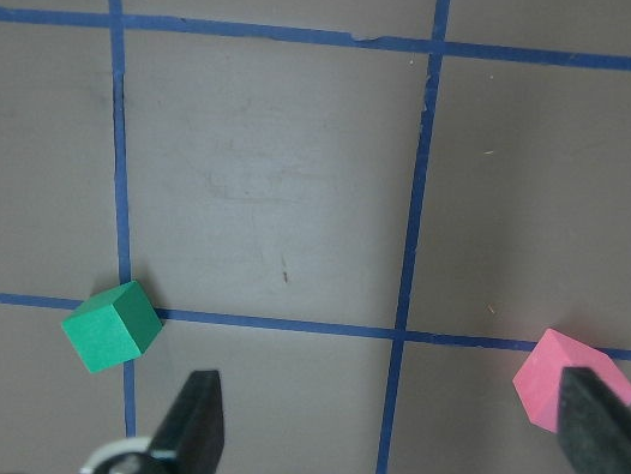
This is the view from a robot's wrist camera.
Question: What's the distance to the point at column 361, row 48 from the camera position?
Answer: 416 mm

Question: Camera distance of the point at column 115, row 138?
Answer: 454 mm

Question: How far off is the point at column 197, row 154 from whoever took this picture?
Answer: 452 mm

Question: Compute the norm of the vector from the point at column 115, row 138 to the point at column 373, row 239.
Answer: 220 mm

Question: Now find how far the point at column 623, row 317 is from the point at column 85, row 219.
Answer: 458 mm

Question: How far is it from the point at column 361, row 48 over to the point at column 545, row 275?
Answer: 235 mm

